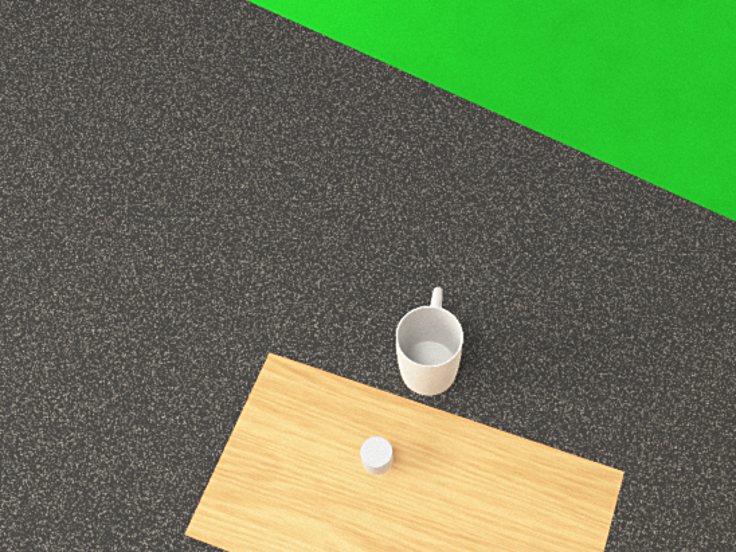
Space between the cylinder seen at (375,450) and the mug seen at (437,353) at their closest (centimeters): 7.0 cm
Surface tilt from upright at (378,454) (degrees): 90 deg
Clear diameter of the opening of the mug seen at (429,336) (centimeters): 6.9 cm
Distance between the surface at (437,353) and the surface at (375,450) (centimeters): 14.0 cm
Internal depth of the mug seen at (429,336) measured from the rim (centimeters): 8.1 cm
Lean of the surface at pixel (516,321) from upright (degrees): 90 deg
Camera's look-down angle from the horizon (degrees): 61 deg
